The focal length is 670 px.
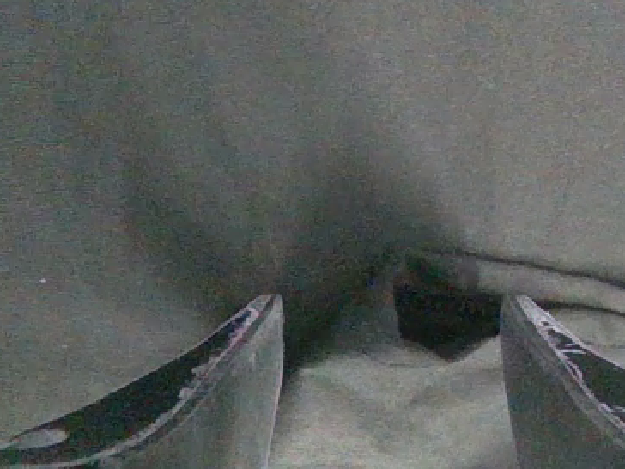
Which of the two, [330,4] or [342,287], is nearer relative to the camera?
[330,4]

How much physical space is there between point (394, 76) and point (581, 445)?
76mm

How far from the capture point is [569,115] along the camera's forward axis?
137 mm

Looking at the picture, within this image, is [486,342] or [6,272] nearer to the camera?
[6,272]

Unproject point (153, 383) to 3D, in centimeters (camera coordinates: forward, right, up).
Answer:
(9.6, -2.2, -2.1)

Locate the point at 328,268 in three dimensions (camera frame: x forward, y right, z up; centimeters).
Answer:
(14.5, 0.4, -0.7)

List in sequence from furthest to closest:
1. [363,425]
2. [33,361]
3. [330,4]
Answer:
[363,425] → [33,361] → [330,4]

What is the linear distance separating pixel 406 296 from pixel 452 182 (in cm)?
2.8

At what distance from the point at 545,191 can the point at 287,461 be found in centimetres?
9.1

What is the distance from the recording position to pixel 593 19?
0.419 ft

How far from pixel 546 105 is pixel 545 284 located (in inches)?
1.75

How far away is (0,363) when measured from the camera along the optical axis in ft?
0.47

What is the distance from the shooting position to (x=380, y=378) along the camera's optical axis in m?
0.16

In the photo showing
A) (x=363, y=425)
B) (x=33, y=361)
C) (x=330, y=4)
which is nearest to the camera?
(x=330, y=4)

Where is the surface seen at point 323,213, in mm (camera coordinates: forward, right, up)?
(139, 3, 5)

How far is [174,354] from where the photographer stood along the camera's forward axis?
0.488ft

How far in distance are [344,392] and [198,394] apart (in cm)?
7.3

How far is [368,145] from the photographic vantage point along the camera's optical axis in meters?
0.13

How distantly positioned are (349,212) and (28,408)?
8.0 cm

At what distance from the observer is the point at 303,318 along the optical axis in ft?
0.49

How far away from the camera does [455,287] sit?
0.496 ft

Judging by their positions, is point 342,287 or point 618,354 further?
point 618,354

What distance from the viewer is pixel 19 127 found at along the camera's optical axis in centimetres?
12.2
